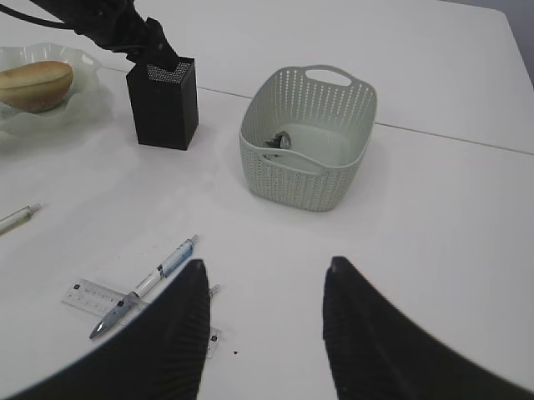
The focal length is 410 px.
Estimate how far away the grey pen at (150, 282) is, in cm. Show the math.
True size ≈ 14.8 cm
Opposite edges: (90, 338), (198, 239)
Apparent size = √((198 − 90)² + (338 − 239)²) = 147 px
Distance from the camera = focal length × true size ÷ apparent size = 410 × 14.8 ÷ 147 = 41.3 cm
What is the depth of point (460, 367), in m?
0.068
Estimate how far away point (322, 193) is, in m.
0.486
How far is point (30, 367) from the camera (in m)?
0.368
